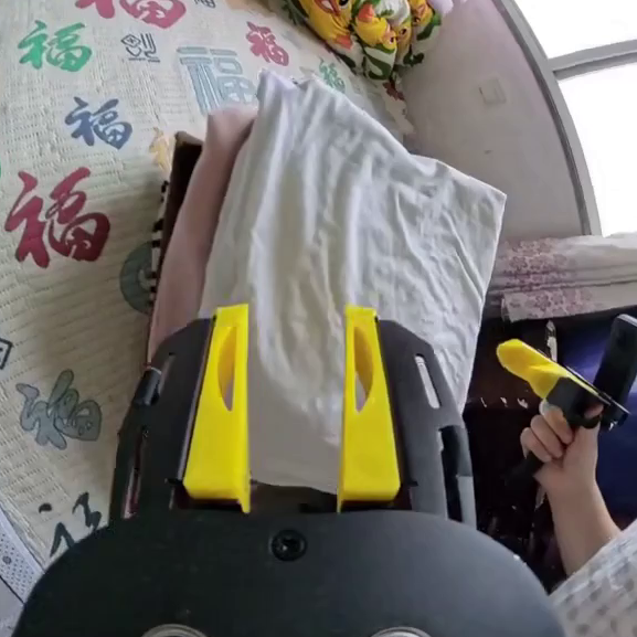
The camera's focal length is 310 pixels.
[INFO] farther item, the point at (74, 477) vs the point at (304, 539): the point at (74, 477)
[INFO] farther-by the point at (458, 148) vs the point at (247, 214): 78 centimetres
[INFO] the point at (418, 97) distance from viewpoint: 100 centimetres
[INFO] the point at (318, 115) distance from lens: 23 centimetres
